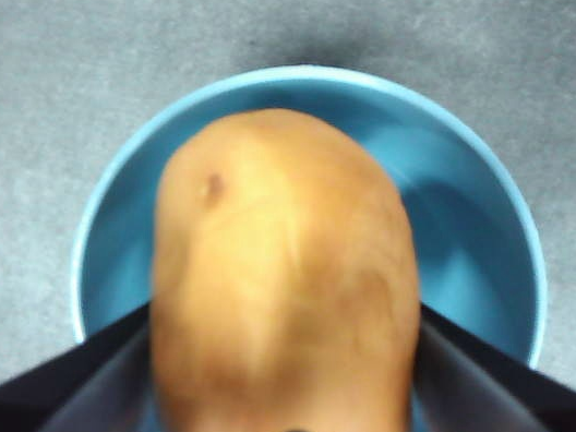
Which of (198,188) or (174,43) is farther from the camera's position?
(174,43)

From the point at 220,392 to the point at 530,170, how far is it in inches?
5.37

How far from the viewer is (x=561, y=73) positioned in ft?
0.534

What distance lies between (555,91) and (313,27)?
3.29 inches

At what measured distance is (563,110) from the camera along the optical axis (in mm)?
165

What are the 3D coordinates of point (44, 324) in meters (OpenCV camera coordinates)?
(-0.094, 0.042, 0.193)

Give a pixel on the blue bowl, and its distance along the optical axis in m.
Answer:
[478,224], 0.135 m

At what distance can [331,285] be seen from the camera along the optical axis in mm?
83

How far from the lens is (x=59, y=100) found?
0.580ft

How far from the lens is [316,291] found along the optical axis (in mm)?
82

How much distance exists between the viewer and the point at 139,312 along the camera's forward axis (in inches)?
4.51

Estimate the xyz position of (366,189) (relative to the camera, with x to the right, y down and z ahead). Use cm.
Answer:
(1.5, -0.5, 9.4)

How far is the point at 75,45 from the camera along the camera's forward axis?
0.173 metres

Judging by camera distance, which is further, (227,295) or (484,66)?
(484,66)

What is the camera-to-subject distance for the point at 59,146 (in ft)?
0.590

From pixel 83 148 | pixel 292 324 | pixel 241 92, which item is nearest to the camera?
pixel 292 324

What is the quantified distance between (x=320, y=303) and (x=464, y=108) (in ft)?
0.372

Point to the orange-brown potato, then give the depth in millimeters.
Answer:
(284, 266), 82 millimeters

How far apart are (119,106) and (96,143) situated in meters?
0.016
